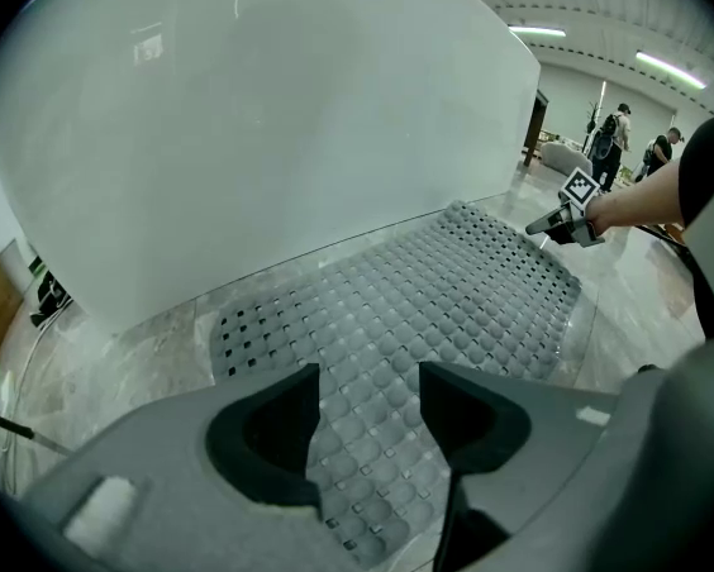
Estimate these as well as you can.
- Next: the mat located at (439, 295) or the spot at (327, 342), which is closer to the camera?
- Pretty sure it's the spot at (327, 342).
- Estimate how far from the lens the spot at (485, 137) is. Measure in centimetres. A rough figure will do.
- Maybe 37 cm.
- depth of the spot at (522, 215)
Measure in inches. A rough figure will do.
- 20 in from the camera.
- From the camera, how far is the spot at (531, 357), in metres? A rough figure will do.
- Close to 0.20 m.
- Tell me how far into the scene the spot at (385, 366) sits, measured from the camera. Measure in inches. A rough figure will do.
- Somewhere near 8 in.
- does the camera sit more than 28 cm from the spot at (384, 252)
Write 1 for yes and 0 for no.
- 1
